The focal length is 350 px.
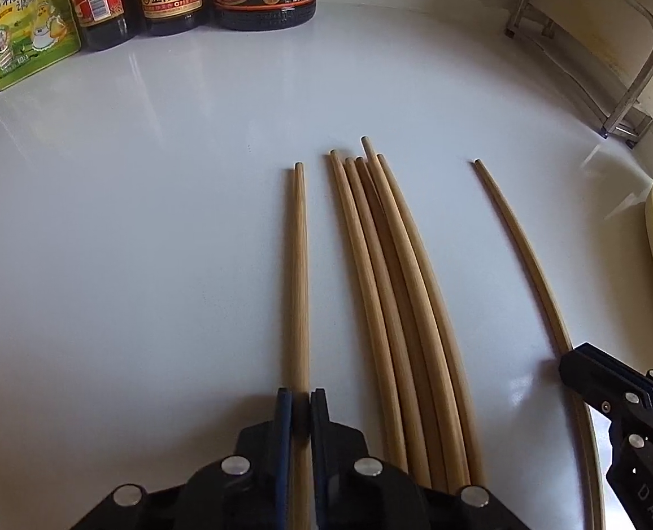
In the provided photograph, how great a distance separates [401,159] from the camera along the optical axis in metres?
0.191

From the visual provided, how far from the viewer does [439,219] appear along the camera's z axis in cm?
17.3

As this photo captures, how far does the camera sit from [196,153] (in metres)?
0.179

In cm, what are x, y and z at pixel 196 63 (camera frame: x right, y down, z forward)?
(-9.8, -16.6, 23.1)

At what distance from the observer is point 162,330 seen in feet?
0.427

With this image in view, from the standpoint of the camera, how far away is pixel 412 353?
13.3cm

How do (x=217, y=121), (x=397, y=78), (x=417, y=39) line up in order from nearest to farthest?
(x=217, y=121)
(x=397, y=78)
(x=417, y=39)

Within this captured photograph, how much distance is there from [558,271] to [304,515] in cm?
18.2

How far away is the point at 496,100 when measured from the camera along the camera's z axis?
25.0 centimetres

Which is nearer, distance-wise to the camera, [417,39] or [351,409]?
[351,409]

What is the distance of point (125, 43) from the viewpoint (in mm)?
259

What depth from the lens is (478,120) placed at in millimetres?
227

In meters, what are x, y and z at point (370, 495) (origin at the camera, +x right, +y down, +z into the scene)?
(0.011, 0.052, 0.066)

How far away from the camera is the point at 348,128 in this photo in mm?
200

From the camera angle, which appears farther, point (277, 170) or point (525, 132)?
point (525, 132)

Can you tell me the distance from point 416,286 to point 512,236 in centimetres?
7.9

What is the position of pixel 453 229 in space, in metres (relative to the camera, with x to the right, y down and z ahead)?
(0.066, -0.020, 0.171)

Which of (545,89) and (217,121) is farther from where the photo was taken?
(545,89)

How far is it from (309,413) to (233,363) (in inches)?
1.48

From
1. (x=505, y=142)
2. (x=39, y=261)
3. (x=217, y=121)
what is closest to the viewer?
(x=39, y=261)

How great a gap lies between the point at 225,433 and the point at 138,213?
11.6 cm

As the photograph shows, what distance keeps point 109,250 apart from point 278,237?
8.4 centimetres

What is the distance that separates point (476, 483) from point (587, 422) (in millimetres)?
78
